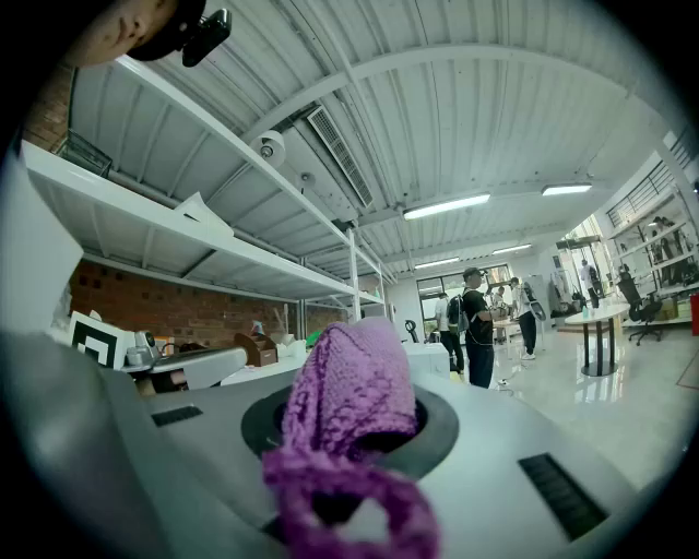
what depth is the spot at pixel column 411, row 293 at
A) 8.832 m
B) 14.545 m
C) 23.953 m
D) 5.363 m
D

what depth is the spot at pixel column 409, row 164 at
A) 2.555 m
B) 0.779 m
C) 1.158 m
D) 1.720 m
D

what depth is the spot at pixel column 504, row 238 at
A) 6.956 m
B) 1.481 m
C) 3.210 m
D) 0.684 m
C

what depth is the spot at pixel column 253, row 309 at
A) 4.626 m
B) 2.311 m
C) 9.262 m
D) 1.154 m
D

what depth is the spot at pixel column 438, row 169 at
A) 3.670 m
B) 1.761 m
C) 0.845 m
B

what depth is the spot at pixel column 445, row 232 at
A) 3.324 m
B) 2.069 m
A

